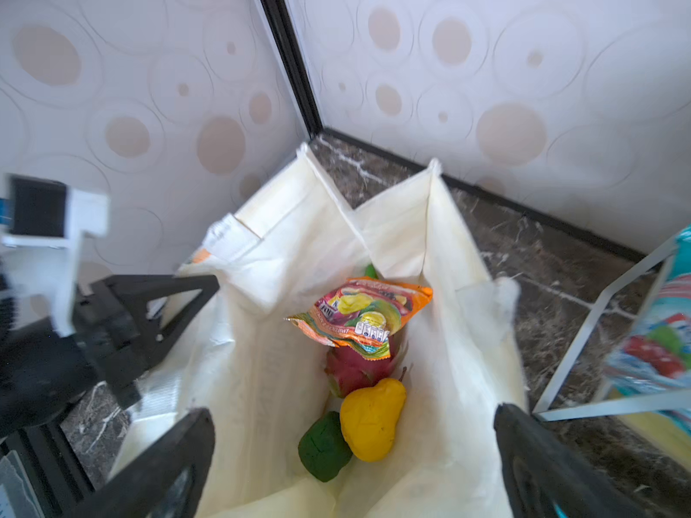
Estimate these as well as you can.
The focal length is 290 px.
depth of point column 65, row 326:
19.4 cm.
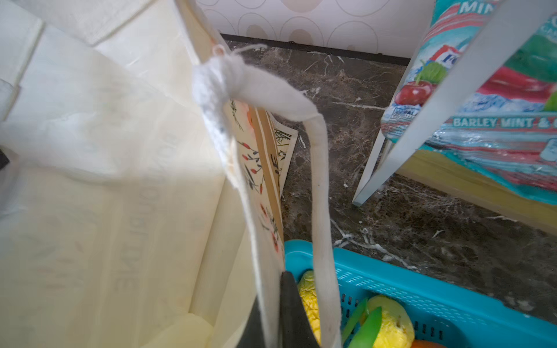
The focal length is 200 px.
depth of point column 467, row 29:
13.7 cm.
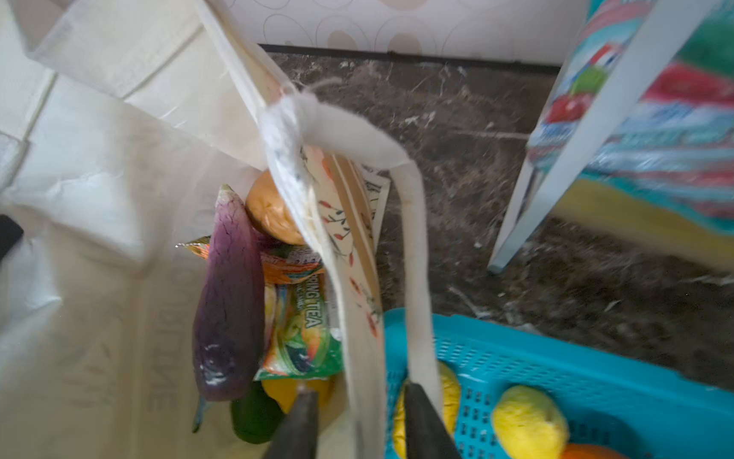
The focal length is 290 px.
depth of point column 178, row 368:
26.8 cm.
